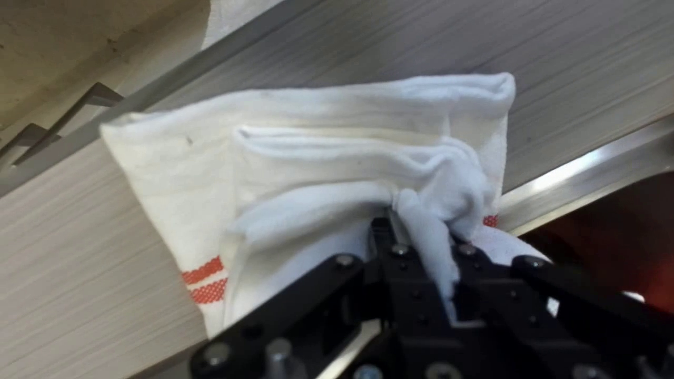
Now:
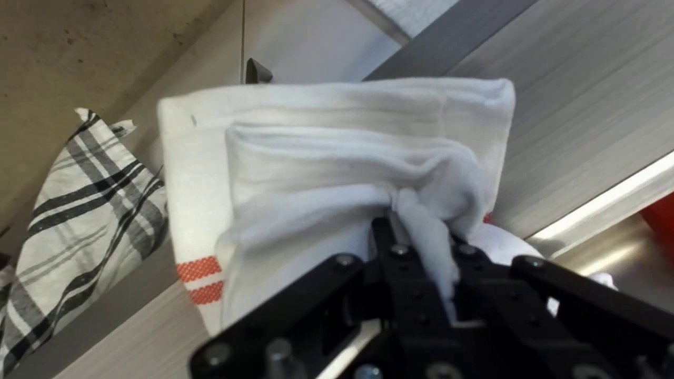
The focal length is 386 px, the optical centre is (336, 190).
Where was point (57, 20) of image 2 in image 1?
out of view
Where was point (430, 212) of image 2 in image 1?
moved
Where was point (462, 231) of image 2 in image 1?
moved
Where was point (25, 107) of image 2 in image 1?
out of view
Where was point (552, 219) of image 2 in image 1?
hidden
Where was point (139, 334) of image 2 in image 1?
out of view
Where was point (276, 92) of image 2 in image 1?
moved
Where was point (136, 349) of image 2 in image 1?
out of view
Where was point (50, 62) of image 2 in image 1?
out of view
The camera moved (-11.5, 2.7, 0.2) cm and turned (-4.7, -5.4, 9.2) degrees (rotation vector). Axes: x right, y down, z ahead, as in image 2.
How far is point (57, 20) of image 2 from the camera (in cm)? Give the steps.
Match in image 1: out of view, so can't triangulate
Estimated depth ≈ 87.5 cm
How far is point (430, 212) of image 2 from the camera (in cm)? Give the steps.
Match in image 1: it moved, so can't triangulate
Estimated depth ≈ 14.9 cm
